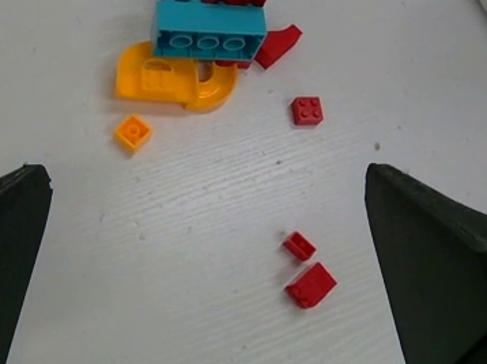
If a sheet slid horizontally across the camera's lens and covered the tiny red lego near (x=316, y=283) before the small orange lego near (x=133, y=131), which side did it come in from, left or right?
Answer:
right
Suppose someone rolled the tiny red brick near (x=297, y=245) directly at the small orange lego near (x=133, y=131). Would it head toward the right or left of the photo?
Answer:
left
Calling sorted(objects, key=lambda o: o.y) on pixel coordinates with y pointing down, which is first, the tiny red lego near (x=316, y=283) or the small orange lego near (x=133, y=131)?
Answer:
the small orange lego
